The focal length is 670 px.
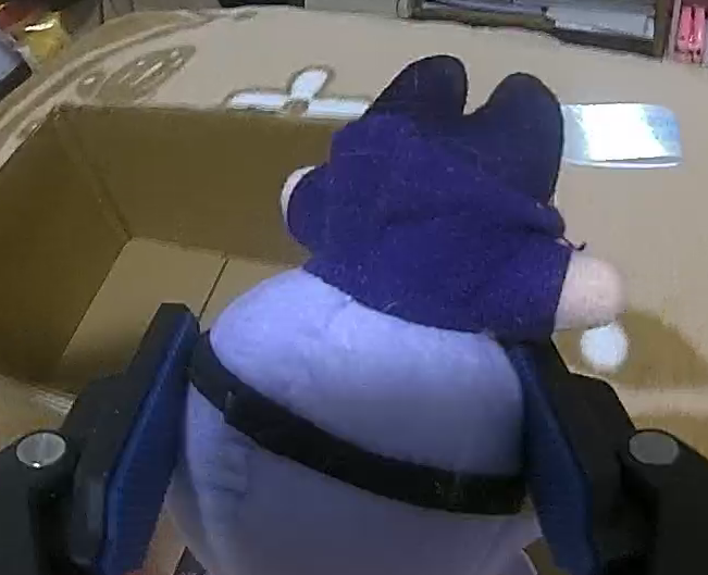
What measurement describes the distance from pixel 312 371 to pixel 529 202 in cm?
4.5

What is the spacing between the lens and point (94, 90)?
54.8 cm

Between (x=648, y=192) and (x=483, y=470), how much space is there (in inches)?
12.90

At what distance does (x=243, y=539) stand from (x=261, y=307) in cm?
3.8

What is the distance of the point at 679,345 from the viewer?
0.309 meters

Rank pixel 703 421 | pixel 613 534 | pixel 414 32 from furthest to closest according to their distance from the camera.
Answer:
pixel 414 32 > pixel 703 421 > pixel 613 534

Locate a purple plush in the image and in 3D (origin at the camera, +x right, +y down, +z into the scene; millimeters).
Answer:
(394,384), at (6, 14, 98)

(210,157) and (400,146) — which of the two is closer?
(400,146)

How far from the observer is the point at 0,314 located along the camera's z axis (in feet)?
0.973

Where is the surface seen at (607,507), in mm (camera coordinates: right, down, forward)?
(31, 28, 76)

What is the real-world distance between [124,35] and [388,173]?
606 mm

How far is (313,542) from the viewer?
3.87 inches

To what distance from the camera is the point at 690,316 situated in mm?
318

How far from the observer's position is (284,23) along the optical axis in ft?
1.828

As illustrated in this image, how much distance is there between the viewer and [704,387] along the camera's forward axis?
293 millimetres

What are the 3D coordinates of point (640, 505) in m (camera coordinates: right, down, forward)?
(0.035, 0.029, 0.076)

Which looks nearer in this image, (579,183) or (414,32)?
(579,183)

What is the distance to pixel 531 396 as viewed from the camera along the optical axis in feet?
0.328
